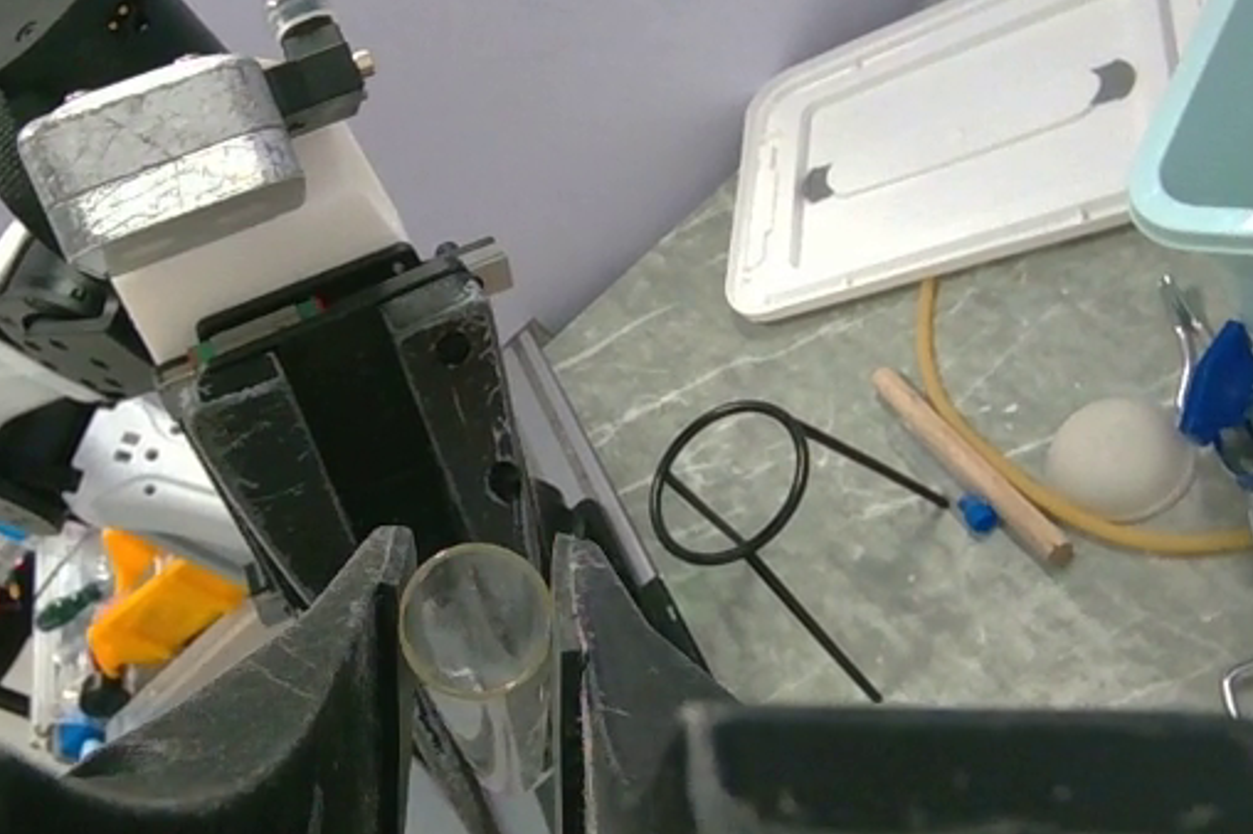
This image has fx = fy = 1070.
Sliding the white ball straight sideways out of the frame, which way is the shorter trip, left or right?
Right
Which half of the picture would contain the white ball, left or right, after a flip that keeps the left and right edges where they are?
Right
